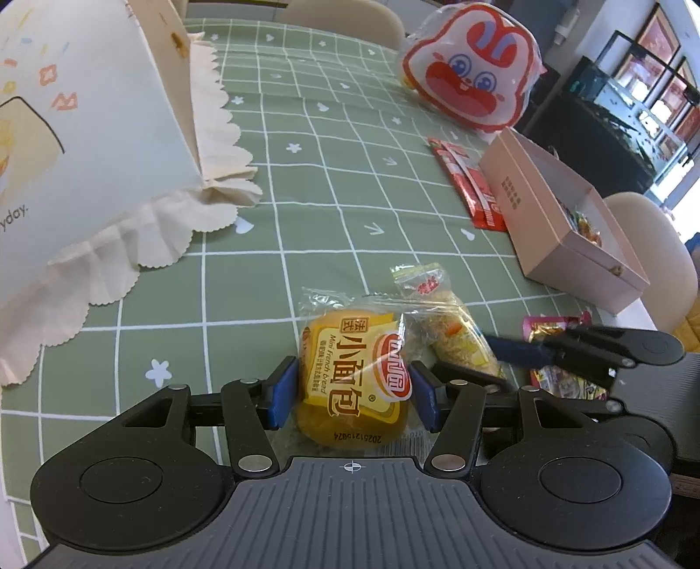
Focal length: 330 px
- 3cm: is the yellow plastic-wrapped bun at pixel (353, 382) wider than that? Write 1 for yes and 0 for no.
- 1
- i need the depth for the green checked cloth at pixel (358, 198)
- approx. 26.1cm
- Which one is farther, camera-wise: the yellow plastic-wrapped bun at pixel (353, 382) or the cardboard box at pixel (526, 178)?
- the cardboard box
